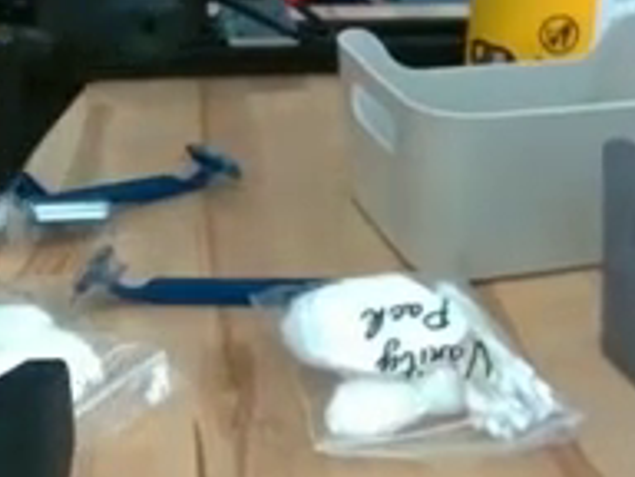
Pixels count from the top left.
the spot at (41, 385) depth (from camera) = 98 mm
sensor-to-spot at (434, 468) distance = 362 mm
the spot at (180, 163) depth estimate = 600 mm
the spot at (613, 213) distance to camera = 402 mm
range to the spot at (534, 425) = 372 mm
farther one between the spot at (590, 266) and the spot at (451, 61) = The spot at (451, 61)
